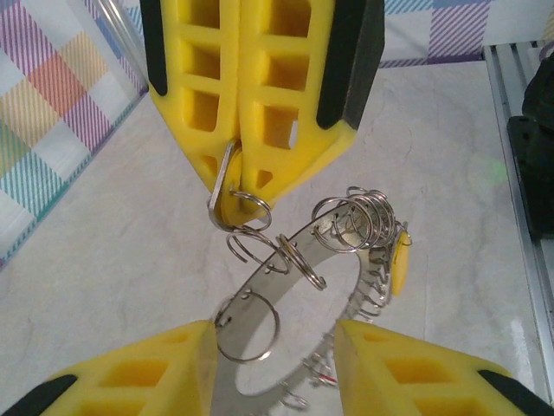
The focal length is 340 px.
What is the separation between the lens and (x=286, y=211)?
1.541ft

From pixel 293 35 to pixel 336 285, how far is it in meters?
0.333

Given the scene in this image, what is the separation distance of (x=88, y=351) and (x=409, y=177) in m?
0.460

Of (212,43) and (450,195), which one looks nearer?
(212,43)

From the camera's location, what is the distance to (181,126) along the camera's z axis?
88 mm

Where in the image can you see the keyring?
[302, 263]

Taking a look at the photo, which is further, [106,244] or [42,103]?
[42,103]

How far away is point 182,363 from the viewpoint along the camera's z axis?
6.8cm

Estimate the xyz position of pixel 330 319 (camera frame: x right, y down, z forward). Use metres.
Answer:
(0.061, 0.116, 0.358)

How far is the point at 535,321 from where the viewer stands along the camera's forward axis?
31.1 centimetres

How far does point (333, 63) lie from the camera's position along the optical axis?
68mm

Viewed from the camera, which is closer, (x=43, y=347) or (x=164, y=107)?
(x=164, y=107)

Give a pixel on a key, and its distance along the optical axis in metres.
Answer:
(218,189), 0.083 metres

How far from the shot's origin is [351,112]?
76 mm

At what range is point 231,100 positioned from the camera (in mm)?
80

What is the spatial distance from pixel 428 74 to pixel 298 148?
0.619 metres

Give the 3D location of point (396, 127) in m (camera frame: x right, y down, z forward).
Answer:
(0.191, -0.125, 0.523)

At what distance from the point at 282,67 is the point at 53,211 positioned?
65.4cm

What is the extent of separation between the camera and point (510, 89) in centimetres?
51.7
